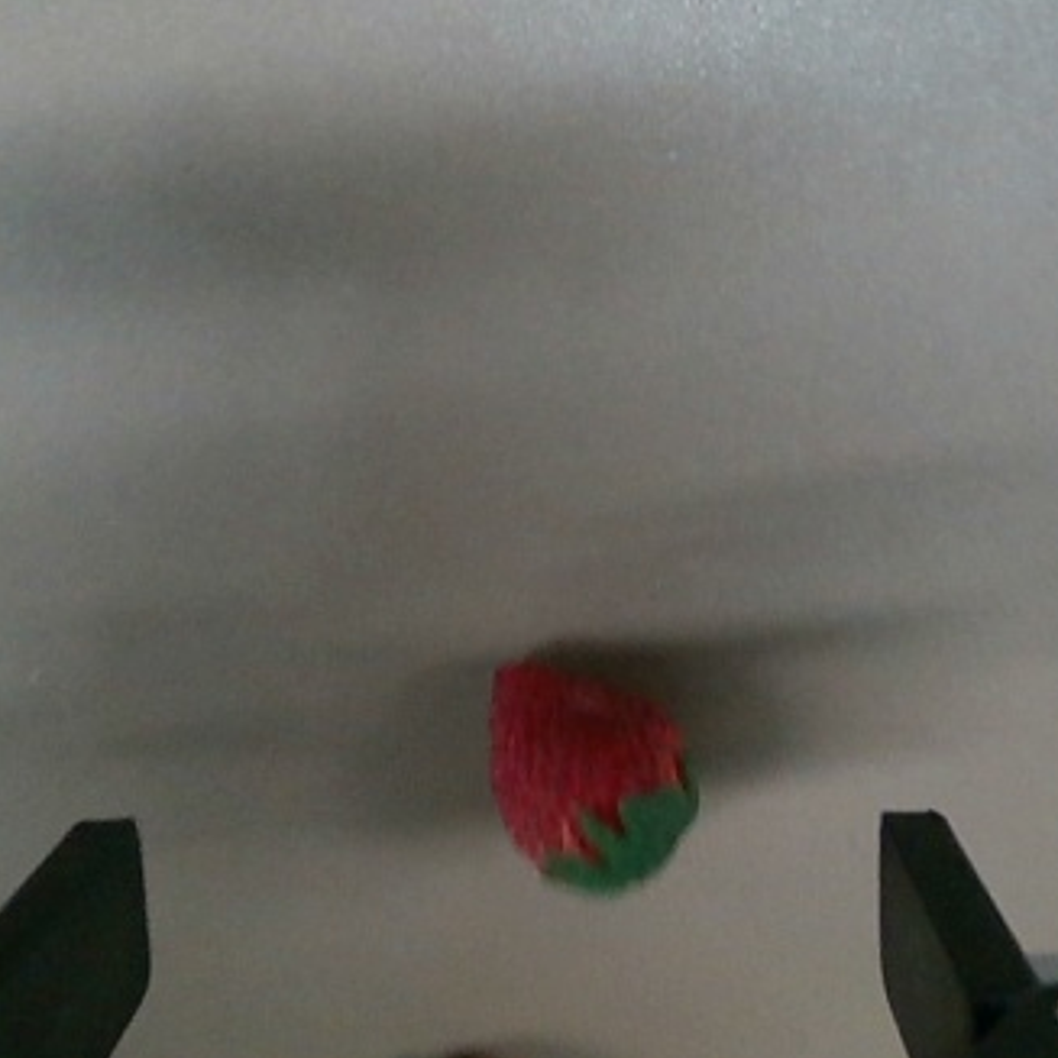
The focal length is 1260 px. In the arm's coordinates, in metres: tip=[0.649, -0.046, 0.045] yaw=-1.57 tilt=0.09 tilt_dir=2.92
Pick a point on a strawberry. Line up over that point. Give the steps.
Strawberry: pixel (584, 755)
Going straight down, the gripper lands at: (534, 694)
Gap right in the picture ≈ 0.008 m
Gap up in the picture ≈ -0.005 m
Picture right, in the arm's axes = (cos(yaw), sin(yaw)) = (cos(-1.57), sin(-1.57)) = (0.001, -1.000)
Picture up, in the arm's axes = (-sin(yaw), cos(yaw)) = (1.000, 0.001)
Move = gap right × picture right + gap up × picture up = 0.008 × (0.001, -1.000) + (-0.005) × (1.000, 0.001) = (-0.005, -0.008) m
Target = tip + move = (0.649, -0.046) + (-0.005, -0.008) = (0.644, -0.054) m
Distance to move = √((-0.005)² + (-0.008)²) = 0.009 m
Lined up already (within 0.02 m)? 0.009 < 0.02, so yes
